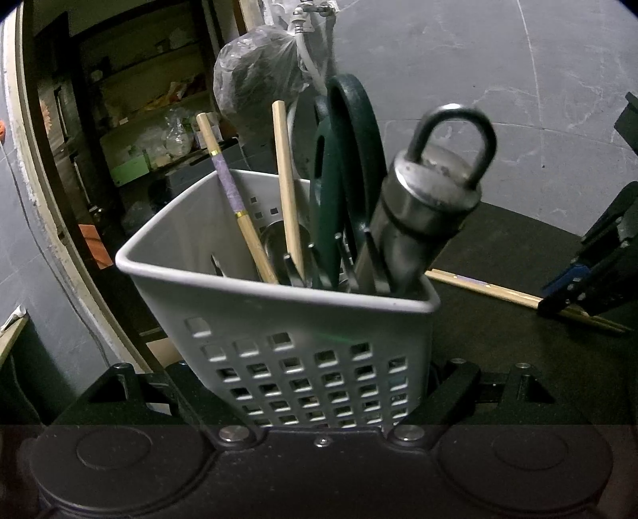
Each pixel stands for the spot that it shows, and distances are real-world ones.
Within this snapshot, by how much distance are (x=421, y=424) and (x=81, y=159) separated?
66.32 inches

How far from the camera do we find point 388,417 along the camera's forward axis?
10.3cm

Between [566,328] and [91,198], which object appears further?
[91,198]

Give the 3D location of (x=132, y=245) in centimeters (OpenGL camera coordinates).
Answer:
(-5.4, 0.9, -7.1)

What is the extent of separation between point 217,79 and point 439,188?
689 mm

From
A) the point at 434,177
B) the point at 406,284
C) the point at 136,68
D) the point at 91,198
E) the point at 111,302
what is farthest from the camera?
the point at 136,68

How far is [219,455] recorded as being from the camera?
1.97 inches

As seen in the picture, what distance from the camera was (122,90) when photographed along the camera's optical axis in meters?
1.323

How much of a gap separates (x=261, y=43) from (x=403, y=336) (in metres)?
0.652

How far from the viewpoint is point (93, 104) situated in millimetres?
1240

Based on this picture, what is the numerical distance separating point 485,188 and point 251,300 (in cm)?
50.1

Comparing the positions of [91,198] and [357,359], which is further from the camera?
[91,198]

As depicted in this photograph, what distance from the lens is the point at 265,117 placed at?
2.004 ft

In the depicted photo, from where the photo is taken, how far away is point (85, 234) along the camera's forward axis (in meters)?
1.188

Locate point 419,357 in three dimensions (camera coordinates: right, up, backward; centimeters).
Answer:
(2.9, -2.5, -8.7)

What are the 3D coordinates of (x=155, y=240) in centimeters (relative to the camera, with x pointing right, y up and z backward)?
(-5.3, 1.1, -8.4)

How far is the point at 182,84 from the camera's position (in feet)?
4.848

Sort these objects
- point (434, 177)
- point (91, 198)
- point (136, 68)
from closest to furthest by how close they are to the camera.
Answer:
point (434, 177)
point (91, 198)
point (136, 68)

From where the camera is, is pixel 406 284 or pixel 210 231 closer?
pixel 406 284

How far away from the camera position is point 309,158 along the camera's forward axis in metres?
0.814

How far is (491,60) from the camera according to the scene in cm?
30.4

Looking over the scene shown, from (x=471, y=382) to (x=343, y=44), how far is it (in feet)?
2.476

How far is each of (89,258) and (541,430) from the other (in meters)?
1.005
